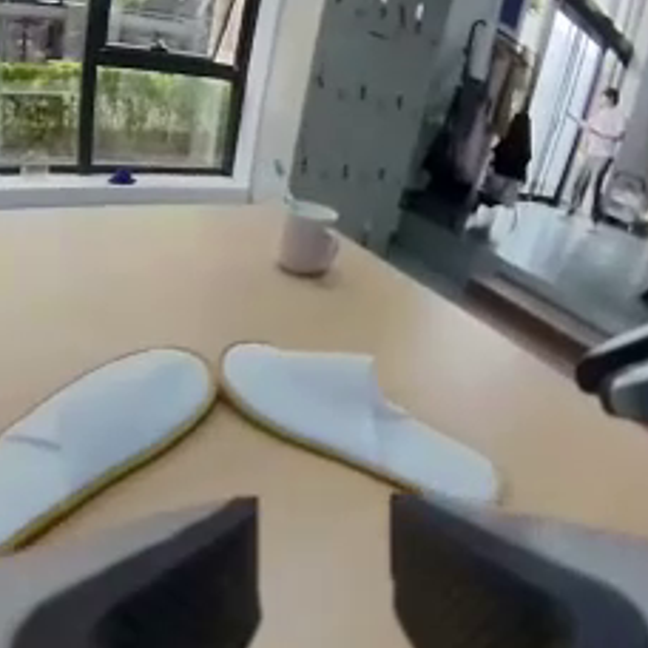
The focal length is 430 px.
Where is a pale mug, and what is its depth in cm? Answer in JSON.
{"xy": [311, 240], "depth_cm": 60.6}
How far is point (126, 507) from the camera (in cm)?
24.9
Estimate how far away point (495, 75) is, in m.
2.705
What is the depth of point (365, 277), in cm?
67.7
